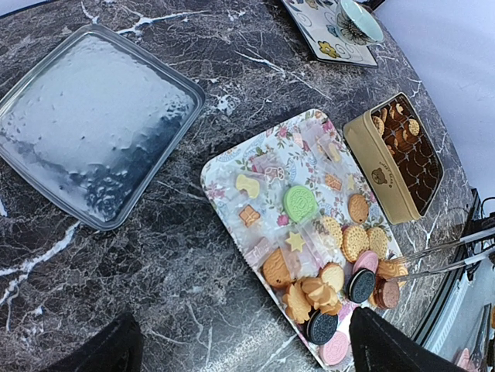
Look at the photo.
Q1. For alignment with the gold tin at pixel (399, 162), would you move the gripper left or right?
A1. right

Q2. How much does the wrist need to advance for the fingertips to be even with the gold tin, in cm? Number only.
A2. 27.3

